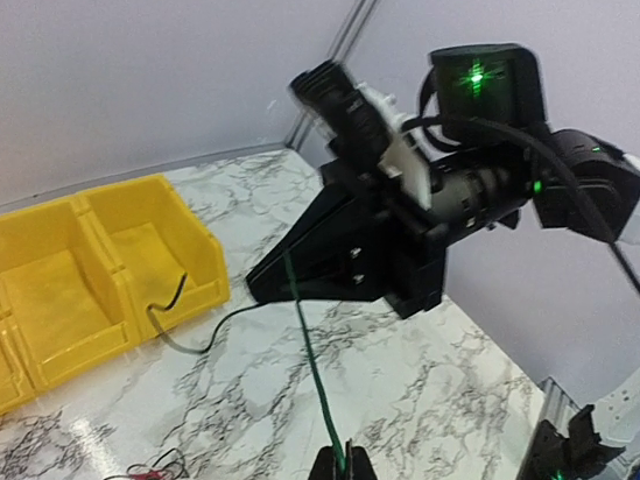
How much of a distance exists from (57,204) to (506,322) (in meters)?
0.736

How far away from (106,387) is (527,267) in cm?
65.5

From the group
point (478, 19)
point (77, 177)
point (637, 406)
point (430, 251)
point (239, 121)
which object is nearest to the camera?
point (430, 251)

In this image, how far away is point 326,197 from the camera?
0.230 meters

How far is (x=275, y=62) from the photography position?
64.5cm

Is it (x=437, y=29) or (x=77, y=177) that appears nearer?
(x=77, y=177)

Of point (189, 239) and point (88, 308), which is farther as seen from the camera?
point (189, 239)

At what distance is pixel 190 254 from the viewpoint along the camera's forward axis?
45.9cm

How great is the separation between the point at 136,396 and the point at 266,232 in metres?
0.318

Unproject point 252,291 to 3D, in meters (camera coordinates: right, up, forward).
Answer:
(-0.038, -0.029, 0.218)

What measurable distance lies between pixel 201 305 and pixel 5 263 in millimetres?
241

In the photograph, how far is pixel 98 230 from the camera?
1.199 ft

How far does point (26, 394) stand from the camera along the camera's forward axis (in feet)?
0.855

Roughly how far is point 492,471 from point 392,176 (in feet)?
1.511

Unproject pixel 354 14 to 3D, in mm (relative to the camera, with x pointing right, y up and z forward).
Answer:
(62, 430, 666)

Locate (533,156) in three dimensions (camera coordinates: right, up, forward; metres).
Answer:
(0.141, 0.057, 0.231)

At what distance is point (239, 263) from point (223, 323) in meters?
0.103

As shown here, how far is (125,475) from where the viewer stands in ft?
0.921

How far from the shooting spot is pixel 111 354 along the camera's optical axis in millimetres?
331

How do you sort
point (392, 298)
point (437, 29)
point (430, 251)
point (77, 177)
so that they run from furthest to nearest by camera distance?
point (437, 29)
point (77, 177)
point (392, 298)
point (430, 251)

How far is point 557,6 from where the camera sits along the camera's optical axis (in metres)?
0.466

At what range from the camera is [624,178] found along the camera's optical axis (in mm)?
203

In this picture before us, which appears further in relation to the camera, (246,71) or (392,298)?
(246,71)
